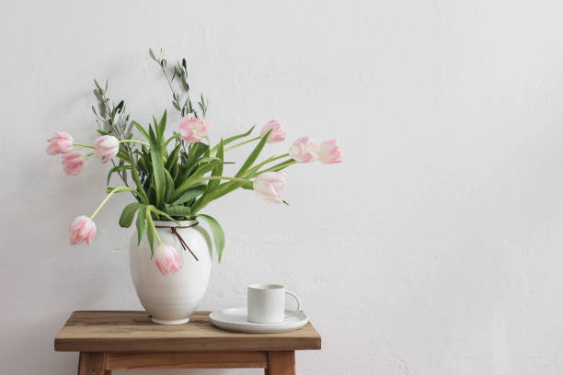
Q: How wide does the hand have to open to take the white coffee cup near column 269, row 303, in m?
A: 0.10 metres.
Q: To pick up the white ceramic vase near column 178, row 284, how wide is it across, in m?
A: 0.15 metres.
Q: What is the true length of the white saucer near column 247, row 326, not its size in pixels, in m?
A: 0.18 metres.
